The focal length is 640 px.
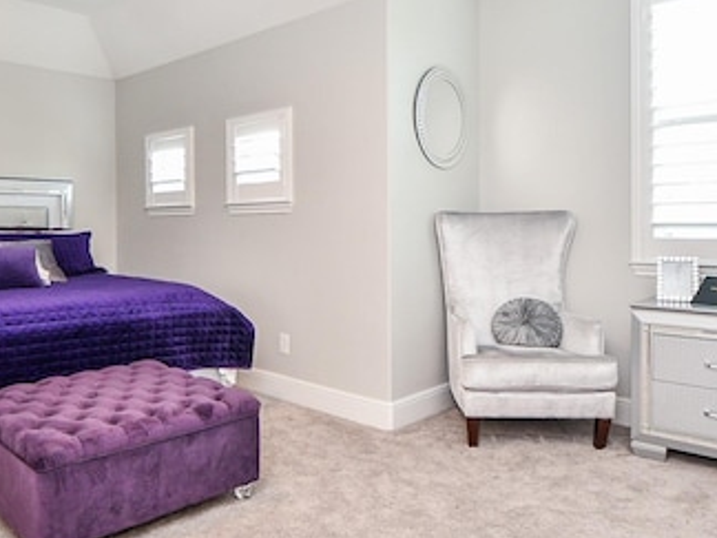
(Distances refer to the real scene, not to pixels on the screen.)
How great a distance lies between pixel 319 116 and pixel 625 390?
229 centimetres

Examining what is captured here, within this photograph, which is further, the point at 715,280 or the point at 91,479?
the point at 715,280

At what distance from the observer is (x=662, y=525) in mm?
2594

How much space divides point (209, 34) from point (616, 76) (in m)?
2.54

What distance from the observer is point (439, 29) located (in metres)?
3.78

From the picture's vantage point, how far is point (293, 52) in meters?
3.78

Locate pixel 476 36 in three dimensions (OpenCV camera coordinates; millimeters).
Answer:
(744, -1519, 4155)

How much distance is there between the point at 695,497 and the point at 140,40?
4.34m

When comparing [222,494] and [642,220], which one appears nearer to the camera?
[222,494]

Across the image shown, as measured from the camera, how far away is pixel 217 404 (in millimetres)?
2460

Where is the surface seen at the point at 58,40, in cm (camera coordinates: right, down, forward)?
(-235, -178, 458)

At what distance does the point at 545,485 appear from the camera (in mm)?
2899

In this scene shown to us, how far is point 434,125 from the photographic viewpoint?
12.3 feet

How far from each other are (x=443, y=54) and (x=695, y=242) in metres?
1.69

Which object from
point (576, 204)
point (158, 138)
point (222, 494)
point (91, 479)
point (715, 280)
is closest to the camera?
point (91, 479)

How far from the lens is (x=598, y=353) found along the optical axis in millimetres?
3502

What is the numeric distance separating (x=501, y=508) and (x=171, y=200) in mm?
3153

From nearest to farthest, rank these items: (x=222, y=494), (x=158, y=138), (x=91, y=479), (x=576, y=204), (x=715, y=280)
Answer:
(x=91, y=479) → (x=222, y=494) → (x=715, y=280) → (x=576, y=204) → (x=158, y=138)

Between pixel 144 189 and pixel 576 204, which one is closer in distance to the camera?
pixel 576 204

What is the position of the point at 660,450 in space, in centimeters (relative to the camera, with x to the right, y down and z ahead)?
(137, 82, 325)

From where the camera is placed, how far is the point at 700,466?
3192 mm

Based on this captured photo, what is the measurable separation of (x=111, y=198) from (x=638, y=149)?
3.95 m

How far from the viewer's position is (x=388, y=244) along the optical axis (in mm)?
3465
